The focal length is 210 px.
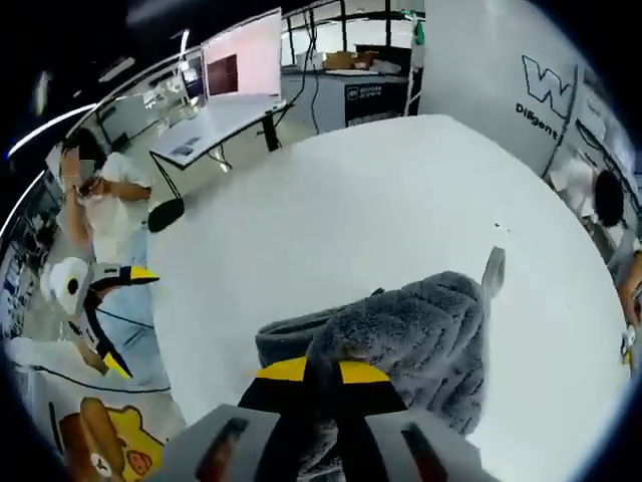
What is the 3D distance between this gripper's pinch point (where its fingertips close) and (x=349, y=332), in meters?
0.029

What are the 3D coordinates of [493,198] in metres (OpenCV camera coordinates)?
(0.376, -0.129, 0.339)

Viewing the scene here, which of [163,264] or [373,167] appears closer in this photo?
[163,264]

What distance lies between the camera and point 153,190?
0.750 metres

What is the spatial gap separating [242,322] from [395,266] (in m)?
0.201

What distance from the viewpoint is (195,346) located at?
8.23 inches

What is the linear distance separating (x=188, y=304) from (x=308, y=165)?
0.341 m

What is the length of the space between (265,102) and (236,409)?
19.48 inches

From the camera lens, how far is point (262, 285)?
0.254 m

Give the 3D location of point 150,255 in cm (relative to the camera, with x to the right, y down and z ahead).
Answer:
(-31.8, -0.3, 30.0)

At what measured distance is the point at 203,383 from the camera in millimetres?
184

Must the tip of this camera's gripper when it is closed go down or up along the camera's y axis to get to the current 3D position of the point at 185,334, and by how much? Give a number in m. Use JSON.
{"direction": "down", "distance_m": 0.045}

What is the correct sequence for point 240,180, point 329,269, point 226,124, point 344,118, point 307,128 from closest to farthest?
point 329,269, point 226,124, point 240,180, point 344,118, point 307,128

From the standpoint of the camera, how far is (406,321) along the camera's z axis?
10.2cm

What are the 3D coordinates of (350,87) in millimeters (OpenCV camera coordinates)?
(268, -1577, 1492)

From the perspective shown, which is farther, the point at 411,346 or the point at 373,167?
the point at 373,167

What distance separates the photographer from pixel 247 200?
354 mm

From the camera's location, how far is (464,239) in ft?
0.916

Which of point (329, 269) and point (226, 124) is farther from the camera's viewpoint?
point (226, 124)

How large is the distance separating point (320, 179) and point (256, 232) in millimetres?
159

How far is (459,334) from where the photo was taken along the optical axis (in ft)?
0.318

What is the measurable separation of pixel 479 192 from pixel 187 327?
1.902 feet

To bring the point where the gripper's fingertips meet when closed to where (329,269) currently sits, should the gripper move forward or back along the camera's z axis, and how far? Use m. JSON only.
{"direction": "forward", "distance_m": 0.135}

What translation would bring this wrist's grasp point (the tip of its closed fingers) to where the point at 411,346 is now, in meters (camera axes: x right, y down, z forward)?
(0.036, -0.008, -0.030)

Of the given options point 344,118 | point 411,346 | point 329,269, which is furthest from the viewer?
point 344,118

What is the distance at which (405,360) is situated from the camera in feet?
0.324

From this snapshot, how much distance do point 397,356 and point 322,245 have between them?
20.1 cm
